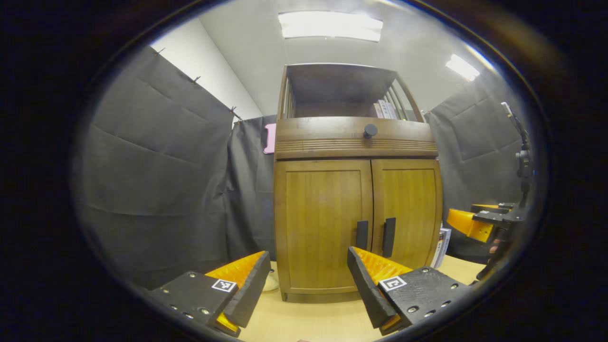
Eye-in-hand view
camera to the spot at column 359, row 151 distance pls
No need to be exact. About 10 inches.
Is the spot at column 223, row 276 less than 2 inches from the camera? No
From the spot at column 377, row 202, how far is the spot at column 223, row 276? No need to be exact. They're about 10 inches apart.
